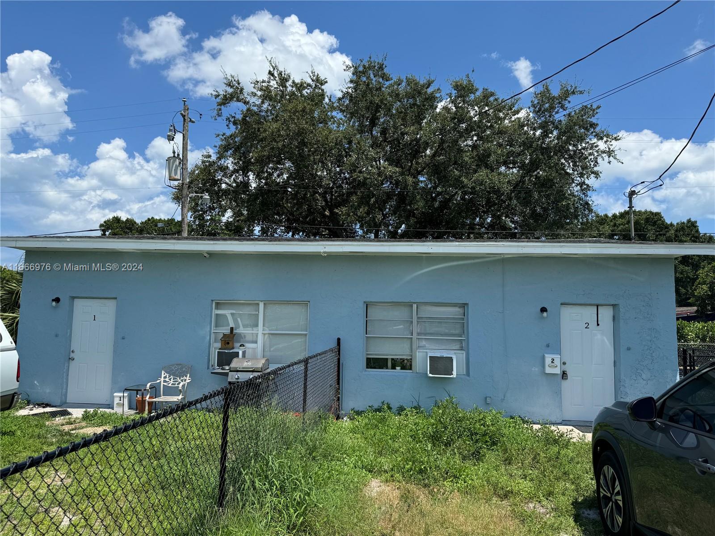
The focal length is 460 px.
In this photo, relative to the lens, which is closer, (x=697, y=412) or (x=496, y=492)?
(x=697, y=412)

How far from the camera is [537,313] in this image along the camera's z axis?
26.6 ft

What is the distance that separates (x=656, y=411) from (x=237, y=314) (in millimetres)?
6961

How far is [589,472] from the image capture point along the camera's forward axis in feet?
17.3

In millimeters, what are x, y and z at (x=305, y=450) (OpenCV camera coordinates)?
(-538, 1890, 4770)

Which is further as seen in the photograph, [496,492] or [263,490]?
[496,492]

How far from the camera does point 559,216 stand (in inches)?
728

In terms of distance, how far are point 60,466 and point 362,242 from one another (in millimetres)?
5230

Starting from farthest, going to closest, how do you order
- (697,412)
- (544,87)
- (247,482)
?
(544,87) → (247,482) → (697,412)

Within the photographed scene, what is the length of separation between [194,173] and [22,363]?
1367 cm

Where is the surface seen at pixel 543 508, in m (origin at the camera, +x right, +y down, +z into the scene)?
(1.79, 2.32, 4.45)

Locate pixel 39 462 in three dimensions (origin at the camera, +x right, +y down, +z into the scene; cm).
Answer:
(-124, 76, 180)

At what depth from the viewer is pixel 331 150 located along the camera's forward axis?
1881 centimetres

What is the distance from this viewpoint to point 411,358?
329 inches

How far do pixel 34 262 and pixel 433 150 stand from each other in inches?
577

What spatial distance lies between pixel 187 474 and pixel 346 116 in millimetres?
19170

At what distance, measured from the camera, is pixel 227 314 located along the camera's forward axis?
873 cm

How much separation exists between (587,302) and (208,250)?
6.78 m

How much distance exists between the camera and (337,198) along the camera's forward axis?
20219mm

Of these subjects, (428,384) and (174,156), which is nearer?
(428,384)

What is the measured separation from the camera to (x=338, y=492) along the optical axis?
412 cm

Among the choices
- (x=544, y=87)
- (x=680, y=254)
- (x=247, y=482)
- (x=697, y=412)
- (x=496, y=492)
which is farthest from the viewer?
(x=544, y=87)

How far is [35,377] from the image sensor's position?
8.65 m
